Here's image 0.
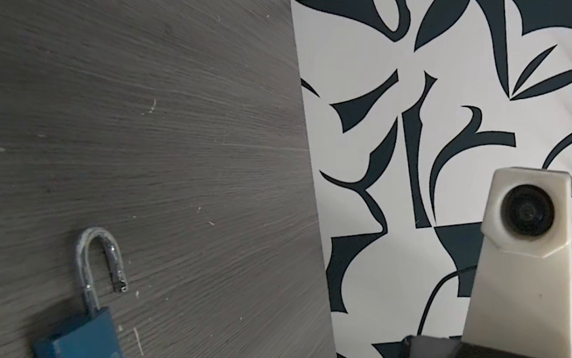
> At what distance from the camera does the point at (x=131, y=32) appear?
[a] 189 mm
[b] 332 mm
[b] 332 mm
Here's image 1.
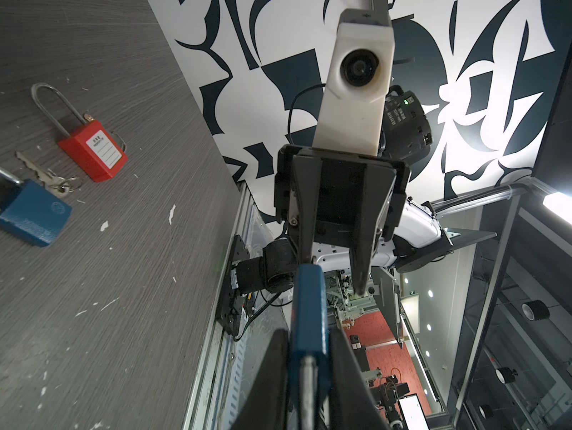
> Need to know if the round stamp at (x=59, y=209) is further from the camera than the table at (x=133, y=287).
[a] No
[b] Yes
[a] No
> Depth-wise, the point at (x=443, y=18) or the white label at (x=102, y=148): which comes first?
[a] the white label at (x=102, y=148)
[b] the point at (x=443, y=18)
[a] the white label at (x=102, y=148)
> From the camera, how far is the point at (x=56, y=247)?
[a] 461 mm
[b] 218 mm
[b] 218 mm
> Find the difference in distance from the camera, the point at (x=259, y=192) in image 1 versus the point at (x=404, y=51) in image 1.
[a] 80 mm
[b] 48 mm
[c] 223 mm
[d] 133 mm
[c] 223 mm
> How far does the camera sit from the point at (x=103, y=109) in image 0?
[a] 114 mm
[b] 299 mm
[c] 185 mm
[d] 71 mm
[b] 299 mm
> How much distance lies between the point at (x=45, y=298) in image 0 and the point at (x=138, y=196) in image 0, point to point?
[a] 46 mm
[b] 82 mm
[b] 82 mm
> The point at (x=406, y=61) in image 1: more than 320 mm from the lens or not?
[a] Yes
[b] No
[a] Yes
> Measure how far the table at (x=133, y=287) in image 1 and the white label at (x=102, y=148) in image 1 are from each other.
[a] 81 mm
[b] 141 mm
[b] 141 mm
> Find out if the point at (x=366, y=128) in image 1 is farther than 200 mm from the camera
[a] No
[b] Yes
[a] No
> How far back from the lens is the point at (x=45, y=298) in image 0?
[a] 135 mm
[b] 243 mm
[b] 243 mm
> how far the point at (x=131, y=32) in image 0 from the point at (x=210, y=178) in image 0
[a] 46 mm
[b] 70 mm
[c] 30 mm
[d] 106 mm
[d] 106 mm
